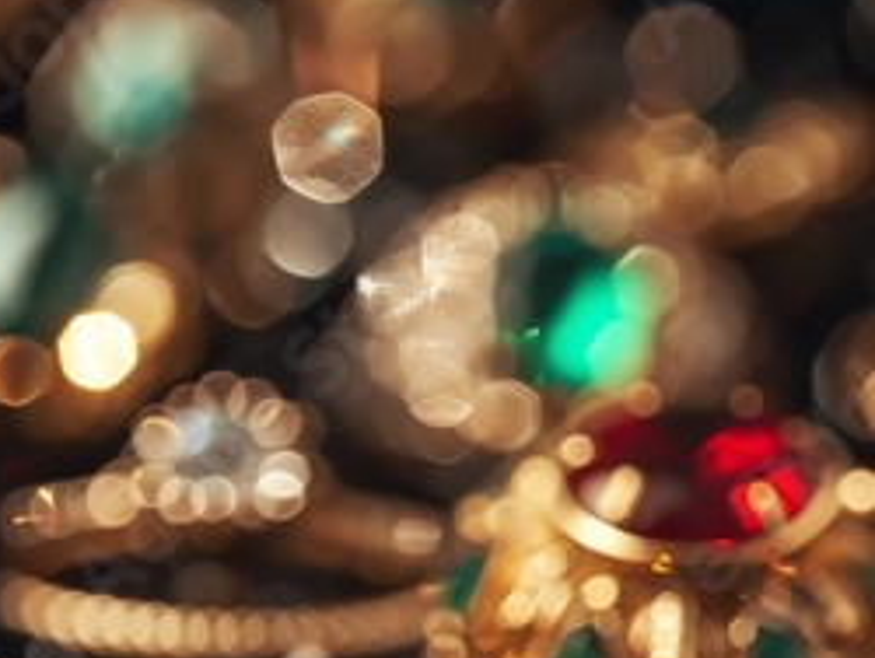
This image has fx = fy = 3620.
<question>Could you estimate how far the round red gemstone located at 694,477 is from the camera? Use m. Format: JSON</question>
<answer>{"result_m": 0.172}</answer>
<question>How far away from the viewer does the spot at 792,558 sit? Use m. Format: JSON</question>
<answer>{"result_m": 0.171}</answer>
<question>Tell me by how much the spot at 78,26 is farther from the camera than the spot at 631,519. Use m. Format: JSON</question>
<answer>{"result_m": 0.039}</answer>
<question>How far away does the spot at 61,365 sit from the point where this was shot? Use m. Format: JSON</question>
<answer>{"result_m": 0.201}</answer>
